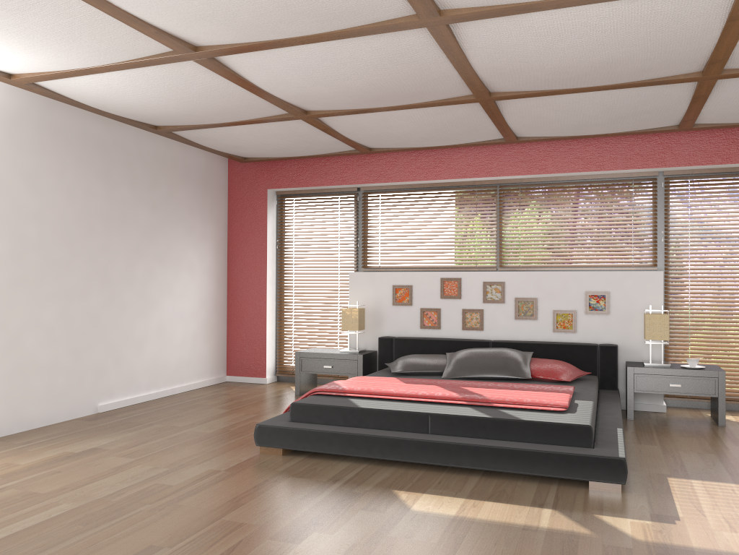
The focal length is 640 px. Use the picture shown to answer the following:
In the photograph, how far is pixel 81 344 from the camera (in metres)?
5.14

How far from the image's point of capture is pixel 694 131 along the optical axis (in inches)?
216

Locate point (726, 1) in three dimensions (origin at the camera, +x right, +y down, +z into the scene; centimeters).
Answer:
(164, -127, 295)

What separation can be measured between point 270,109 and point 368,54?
142 centimetres

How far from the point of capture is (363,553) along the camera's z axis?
100 inches

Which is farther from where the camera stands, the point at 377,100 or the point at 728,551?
the point at 377,100

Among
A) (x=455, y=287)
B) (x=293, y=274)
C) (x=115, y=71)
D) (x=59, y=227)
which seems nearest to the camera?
(x=115, y=71)

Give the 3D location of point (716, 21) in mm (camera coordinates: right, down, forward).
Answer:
(1702, -1253, 3135)

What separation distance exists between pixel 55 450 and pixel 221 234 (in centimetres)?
332

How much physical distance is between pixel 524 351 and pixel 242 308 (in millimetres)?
3087

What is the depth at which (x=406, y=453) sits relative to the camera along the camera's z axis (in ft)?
12.1

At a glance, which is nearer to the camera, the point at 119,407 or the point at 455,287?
the point at 119,407

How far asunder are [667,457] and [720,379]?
4.16ft

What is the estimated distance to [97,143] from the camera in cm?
529

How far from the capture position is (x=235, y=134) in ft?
17.9

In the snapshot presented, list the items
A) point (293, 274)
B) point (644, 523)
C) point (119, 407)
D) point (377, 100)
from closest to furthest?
point (644, 523) → point (377, 100) → point (119, 407) → point (293, 274)

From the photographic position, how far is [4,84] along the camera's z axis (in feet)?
14.7

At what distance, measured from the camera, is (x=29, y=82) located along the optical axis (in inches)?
163

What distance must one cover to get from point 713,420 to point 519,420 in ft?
7.96

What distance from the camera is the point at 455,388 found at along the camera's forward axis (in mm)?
4400

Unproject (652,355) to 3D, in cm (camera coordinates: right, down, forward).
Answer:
(243, 66, 549)

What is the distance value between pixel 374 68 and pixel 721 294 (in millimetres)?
3774

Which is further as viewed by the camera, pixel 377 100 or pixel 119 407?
pixel 119 407
